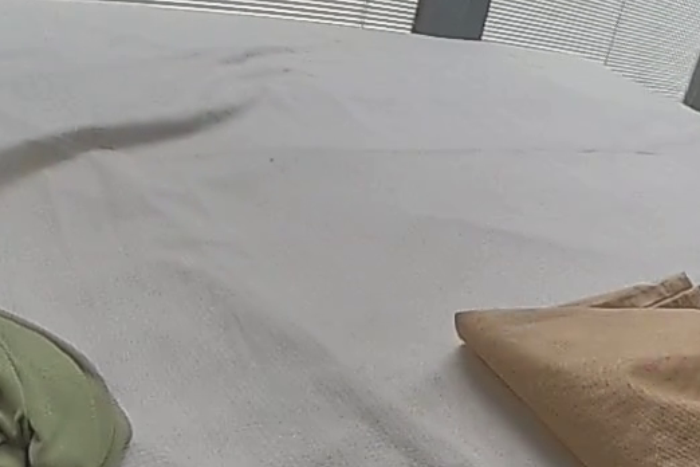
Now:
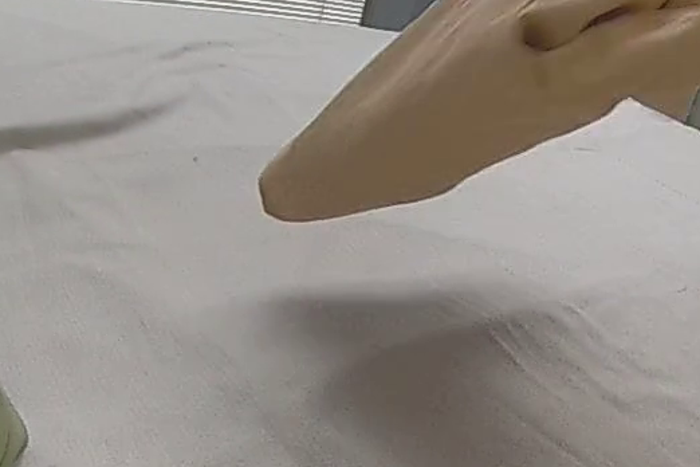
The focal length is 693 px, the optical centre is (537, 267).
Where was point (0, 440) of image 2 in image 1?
[106, 433]
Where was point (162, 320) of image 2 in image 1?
[257, 315]
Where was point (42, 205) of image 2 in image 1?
[125, 203]
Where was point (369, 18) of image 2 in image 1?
[421, 26]
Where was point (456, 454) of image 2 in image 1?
[557, 448]
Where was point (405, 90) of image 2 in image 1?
moved
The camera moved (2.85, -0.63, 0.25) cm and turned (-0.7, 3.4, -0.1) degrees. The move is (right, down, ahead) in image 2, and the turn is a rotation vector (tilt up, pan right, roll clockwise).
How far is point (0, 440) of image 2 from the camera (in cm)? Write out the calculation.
Same point in image 1: (106, 433)
Lens distortion: too large to triangulate
Estimated depth ≈ 21.2 cm
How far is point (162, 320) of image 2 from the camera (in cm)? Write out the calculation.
Same point in image 1: (257, 315)
Lens distortion: too large to triangulate
Estimated depth ≈ 32.5 cm
